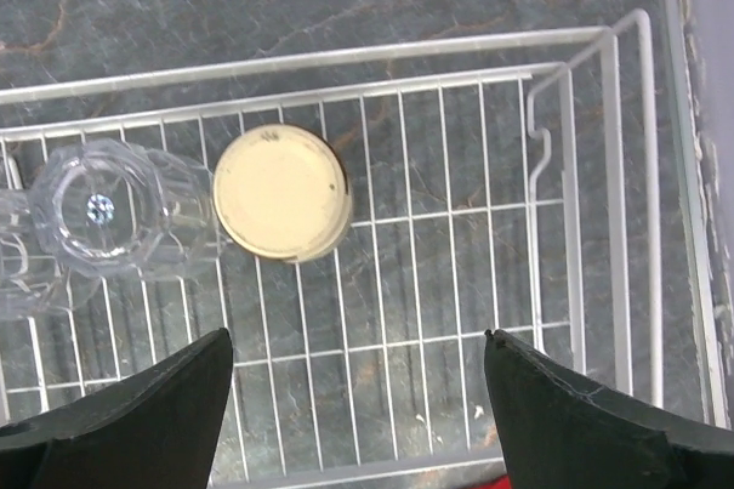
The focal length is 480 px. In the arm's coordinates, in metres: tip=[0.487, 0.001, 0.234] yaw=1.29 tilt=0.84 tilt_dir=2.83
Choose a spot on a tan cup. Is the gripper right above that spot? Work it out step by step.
Tan cup: at (278, 192)
Going straight down, the gripper lands at: (349, 300)
Offset right in the picture ≈ -0.036 m
Offset up in the picture ≈ 0.061 m
Picture right, in the arm's axes = (cos(yaw), sin(yaw)) = (cos(1.29), sin(1.29)) = (0.277, 0.961)
Picture up, in the arm's axes = (-sin(yaw), cos(yaw)) = (-0.961, 0.277)
Move = offset right * picture right + offset up * picture up = -0.036 * (0.277, 0.961) + 0.061 * (-0.961, 0.277) = (-0.069, -0.018) m
Goal = tip + move = (0.487, 0.001) + (-0.069, -0.018) = (0.418, -0.017) m
Length of the move = sqrt((-0.069)^2 + (-0.018)^2) = 0.071 m
Lined up (within 0.02 m)? 0.071 >= 0.02, so no
